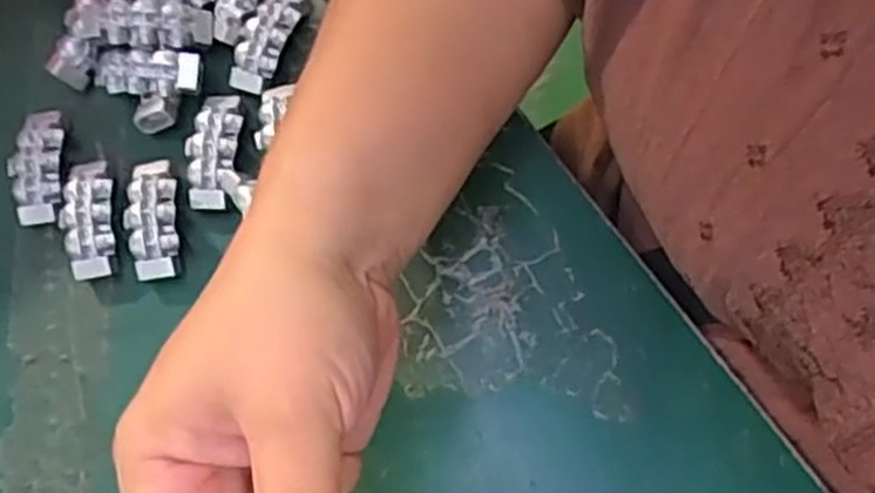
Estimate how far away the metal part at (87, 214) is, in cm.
33.1
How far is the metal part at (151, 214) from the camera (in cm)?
33.0
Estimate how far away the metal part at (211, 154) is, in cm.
33.2
